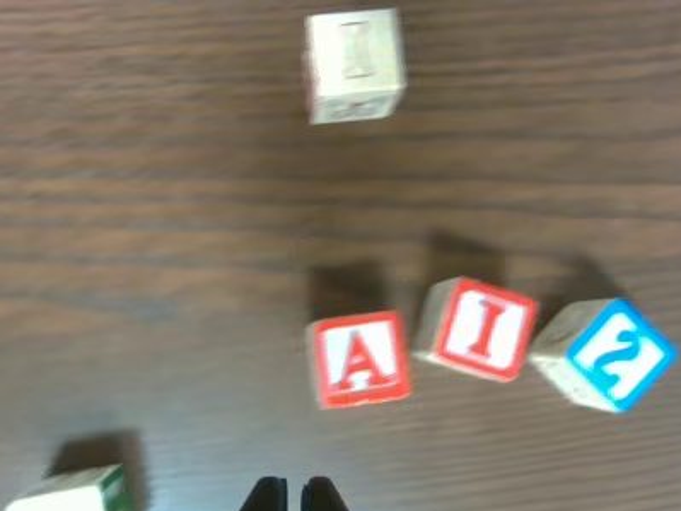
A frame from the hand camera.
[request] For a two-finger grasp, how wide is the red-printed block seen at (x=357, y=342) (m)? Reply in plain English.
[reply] The real-world width of the red-printed block seen at (x=357, y=342) is close to 0.033 meters.
